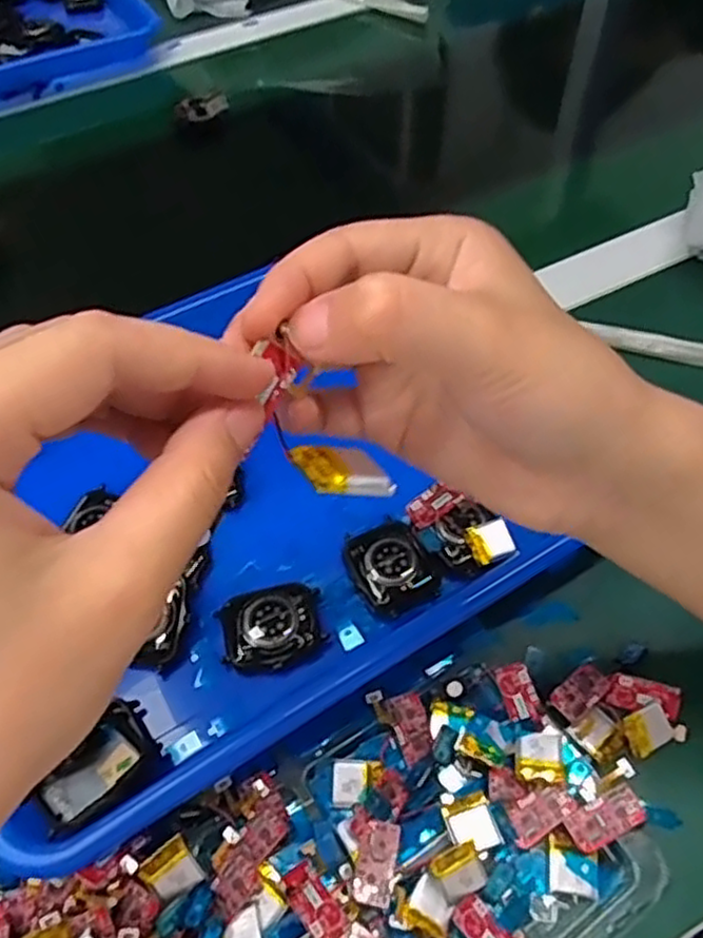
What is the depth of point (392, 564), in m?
0.343
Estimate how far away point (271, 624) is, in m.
0.328
